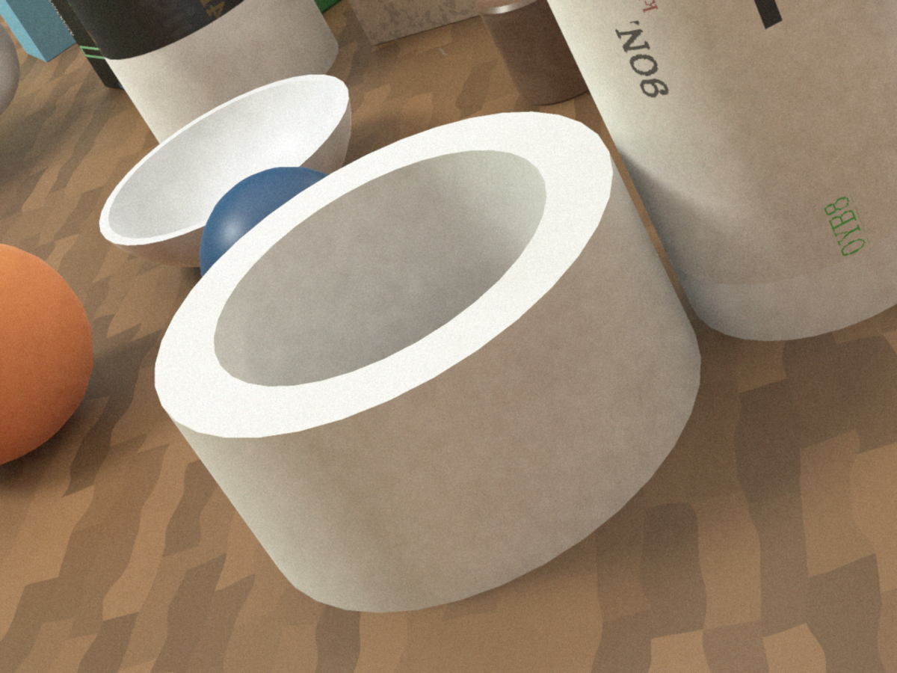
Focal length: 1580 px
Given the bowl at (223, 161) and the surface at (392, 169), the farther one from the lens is the bowl at (223, 161).
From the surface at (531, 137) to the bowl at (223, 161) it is 8 inches.
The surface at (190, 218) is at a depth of 20 inches.
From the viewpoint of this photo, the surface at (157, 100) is 22 inches away.
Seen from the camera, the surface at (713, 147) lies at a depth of 12 inches.
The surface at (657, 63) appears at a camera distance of 11 inches.
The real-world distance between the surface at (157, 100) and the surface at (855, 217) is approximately 12 inches.
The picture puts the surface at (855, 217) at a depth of 12 inches.
